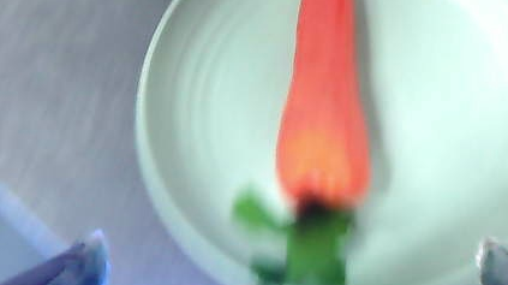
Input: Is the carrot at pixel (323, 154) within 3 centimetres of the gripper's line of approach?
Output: yes
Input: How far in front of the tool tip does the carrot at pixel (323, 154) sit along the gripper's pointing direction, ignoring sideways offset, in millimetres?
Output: 88 millimetres
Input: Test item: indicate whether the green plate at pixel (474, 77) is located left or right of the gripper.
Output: right
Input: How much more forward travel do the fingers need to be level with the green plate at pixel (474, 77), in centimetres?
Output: 13.5 centimetres
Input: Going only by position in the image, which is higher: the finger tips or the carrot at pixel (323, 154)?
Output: the carrot at pixel (323, 154)
